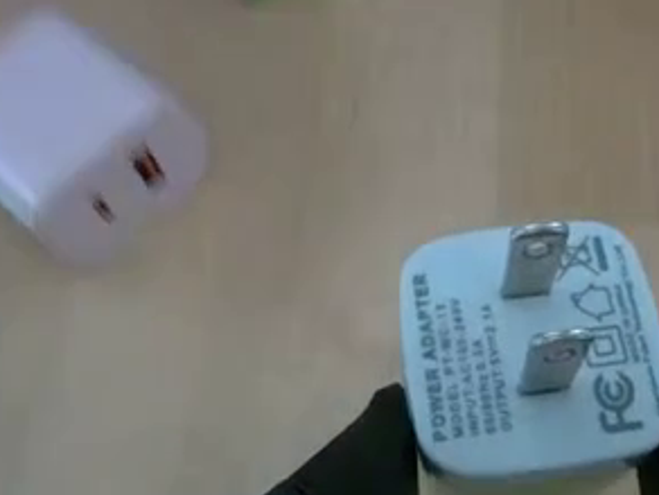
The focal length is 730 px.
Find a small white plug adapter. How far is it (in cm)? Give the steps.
Location: (57, 123)
Opposite edges: (0, 201), (130, 67)
Size in pixels = √((130 - 0)² + (201 - 67)²) = 187 px
Actual size ≈ 4.0 cm
Depth = focal length × actual size / size in pixels = 730 × 4.0 / 187 = 15.6 cm
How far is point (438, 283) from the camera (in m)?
0.09
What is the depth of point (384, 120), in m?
0.18
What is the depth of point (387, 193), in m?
0.17
